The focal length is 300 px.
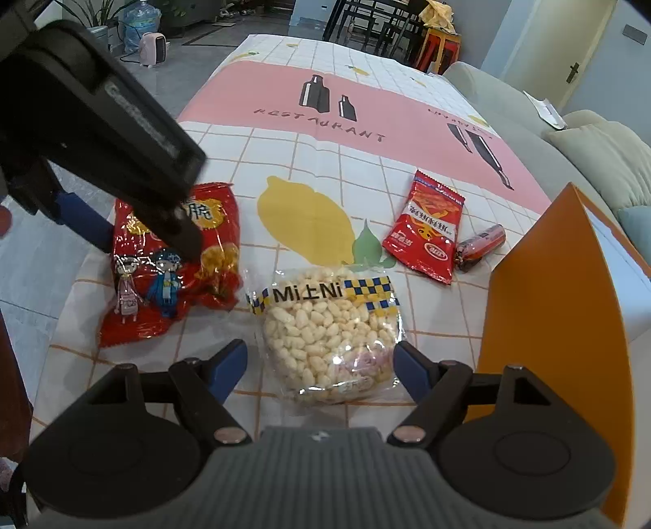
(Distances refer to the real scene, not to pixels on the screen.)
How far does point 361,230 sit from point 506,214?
22.8 centimetres

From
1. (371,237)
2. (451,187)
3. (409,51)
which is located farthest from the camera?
(409,51)

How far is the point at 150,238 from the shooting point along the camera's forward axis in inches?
5.91

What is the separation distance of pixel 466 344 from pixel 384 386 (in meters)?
0.085

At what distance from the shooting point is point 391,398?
0.530 feet

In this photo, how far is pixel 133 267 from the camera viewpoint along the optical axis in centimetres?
14.0

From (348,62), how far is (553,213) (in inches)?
24.75

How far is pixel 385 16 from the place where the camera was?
8.013 ft

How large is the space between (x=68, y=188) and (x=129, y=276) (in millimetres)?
912

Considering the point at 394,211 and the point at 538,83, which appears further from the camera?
the point at 538,83

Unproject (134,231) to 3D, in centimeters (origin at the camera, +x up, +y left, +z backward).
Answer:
(2.5, 10.8, -15.0)

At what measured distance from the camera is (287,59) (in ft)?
1.668

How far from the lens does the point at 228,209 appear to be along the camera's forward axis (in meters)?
0.179

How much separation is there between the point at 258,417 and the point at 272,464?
4.05 inches

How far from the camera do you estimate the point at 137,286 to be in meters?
0.139

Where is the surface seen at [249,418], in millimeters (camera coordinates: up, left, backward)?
(-72, 37, -137)

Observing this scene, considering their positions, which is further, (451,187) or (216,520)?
(451,187)

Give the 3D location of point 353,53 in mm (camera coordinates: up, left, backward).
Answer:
(607, -86, -677)

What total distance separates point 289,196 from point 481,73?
108.8cm

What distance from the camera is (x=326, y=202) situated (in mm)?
248

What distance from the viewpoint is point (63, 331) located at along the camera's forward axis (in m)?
0.132

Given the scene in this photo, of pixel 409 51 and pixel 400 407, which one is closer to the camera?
pixel 400 407

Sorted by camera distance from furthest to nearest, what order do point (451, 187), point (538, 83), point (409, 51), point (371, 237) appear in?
point (409, 51), point (538, 83), point (451, 187), point (371, 237)
